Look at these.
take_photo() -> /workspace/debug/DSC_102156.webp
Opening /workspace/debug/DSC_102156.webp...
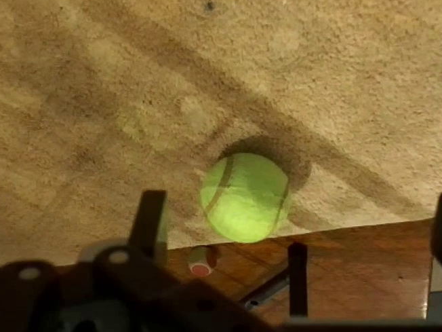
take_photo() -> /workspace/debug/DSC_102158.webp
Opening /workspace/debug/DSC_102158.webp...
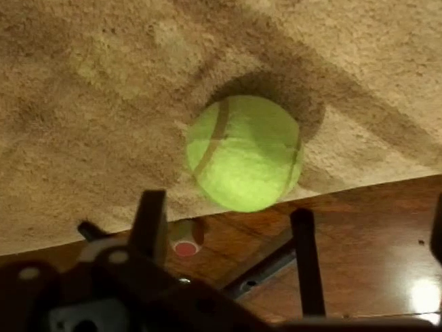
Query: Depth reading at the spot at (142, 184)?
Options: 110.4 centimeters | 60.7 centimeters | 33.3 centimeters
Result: 33.3 centimeters
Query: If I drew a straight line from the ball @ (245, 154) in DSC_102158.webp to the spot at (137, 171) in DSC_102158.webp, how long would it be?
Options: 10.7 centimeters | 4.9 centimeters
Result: 10.7 centimeters
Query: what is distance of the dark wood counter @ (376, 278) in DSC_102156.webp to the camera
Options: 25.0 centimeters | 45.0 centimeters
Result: 45.0 centimeters
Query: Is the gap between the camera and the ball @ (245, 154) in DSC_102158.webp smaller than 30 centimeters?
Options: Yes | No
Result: Yes
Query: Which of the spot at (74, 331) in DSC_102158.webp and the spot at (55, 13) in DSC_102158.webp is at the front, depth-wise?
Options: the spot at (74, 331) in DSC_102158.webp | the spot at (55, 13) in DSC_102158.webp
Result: the spot at (74, 331) in DSC_102158.webp
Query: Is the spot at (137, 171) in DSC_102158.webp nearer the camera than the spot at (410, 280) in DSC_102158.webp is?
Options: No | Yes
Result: Yes
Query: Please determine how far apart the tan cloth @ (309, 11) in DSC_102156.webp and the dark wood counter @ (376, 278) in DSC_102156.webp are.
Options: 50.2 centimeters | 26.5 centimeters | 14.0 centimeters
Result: 26.5 centimeters
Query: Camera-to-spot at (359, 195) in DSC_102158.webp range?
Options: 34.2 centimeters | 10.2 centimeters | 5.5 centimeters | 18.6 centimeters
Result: 34.2 centimeters
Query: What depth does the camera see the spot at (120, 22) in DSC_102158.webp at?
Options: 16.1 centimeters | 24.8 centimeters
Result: 24.8 centimeters
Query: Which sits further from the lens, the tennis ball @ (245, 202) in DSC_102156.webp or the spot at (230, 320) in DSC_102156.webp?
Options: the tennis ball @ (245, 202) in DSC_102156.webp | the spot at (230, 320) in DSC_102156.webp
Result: the tennis ball @ (245, 202) in DSC_102156.webp
